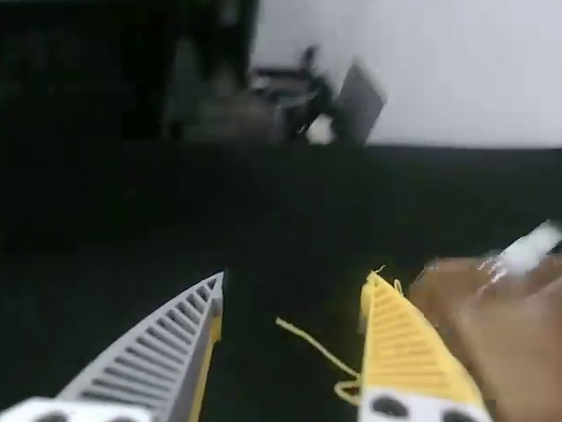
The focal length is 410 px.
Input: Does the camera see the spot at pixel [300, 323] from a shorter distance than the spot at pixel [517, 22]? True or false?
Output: True
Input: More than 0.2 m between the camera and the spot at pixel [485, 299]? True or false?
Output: True
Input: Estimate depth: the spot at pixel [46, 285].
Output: 0.366 m
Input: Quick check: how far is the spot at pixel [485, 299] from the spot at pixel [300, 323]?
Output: 0.200 m
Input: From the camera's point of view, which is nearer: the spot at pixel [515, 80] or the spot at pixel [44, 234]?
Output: The spot at pixel [44, 234]
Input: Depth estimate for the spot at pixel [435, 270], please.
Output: 0.399 m
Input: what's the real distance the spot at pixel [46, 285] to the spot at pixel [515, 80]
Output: 0.899 m
